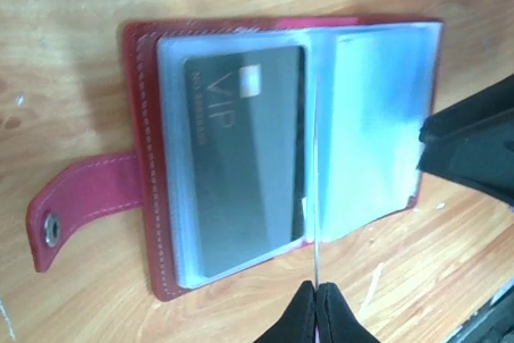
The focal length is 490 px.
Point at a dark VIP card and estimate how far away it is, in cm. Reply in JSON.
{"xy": [244, 86], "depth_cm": 17.7}
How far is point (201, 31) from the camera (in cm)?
16.5
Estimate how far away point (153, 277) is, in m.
0.189
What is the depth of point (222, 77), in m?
0.169
